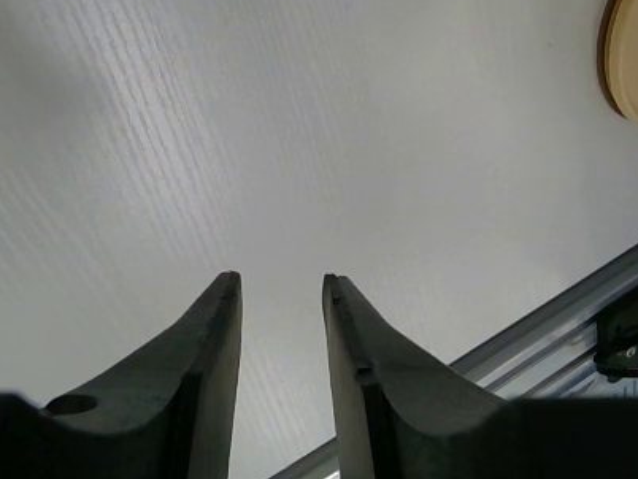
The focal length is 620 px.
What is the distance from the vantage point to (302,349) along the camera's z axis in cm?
33.1

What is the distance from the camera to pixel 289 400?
1.118 ft

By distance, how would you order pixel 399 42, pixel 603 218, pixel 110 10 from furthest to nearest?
pixel 603 218
pixel 399 42
pixel 110 10

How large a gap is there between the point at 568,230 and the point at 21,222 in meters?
0.320

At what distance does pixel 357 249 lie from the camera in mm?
322

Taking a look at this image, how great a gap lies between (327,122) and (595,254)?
0.238m

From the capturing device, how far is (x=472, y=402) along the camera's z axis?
0.249 ft

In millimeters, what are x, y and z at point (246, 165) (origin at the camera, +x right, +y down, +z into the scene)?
(-32, -33, 272)

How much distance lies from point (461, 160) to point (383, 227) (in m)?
0.056

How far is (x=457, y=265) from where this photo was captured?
36.2cm

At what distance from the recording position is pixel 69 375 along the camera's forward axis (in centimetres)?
27.1

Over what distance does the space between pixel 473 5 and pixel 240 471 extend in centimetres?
27.3

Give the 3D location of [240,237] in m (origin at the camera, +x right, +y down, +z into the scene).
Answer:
(-0.036, -0.001, 0.285)

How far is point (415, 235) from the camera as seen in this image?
13.28 inches

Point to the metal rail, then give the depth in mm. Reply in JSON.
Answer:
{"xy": [546, 332], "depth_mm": 428}

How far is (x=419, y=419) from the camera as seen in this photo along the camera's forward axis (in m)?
0.067

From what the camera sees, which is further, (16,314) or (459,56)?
(459,56)

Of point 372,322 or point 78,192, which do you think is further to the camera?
point 78,192
